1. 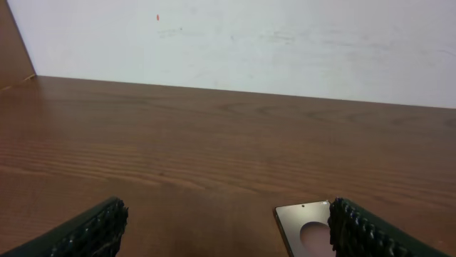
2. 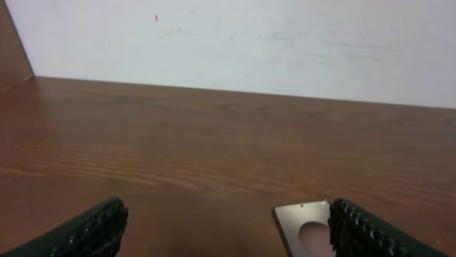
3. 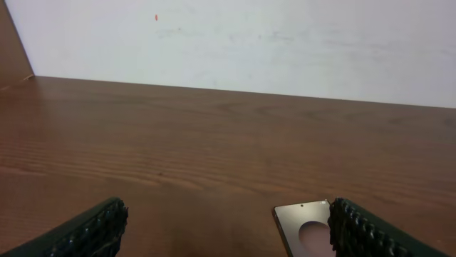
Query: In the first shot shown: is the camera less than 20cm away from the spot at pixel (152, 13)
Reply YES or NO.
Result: NO
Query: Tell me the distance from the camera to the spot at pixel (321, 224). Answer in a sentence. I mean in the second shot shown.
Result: That's 27.1cm.
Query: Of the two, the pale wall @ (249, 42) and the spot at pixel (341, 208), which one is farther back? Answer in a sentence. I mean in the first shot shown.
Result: The pale wall @ (249, 42), it's more distant.
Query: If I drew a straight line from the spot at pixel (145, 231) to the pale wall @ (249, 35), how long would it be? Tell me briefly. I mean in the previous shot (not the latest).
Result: Just about 46.0cm.
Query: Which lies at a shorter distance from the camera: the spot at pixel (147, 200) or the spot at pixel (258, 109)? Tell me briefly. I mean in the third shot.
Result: the spot at pixel (147, 200)
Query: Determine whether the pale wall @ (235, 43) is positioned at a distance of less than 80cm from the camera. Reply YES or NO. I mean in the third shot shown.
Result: YES
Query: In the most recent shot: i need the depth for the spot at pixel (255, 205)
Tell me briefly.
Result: 30.2cm or so.
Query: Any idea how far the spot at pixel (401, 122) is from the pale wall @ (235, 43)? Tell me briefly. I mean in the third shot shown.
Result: Somewhere around 42.5cm.
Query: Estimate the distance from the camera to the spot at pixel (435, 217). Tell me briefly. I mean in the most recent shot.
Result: About 30.2cm from the camera.
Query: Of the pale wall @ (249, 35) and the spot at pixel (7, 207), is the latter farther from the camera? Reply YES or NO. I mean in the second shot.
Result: NO
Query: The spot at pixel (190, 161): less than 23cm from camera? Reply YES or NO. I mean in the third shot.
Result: NO
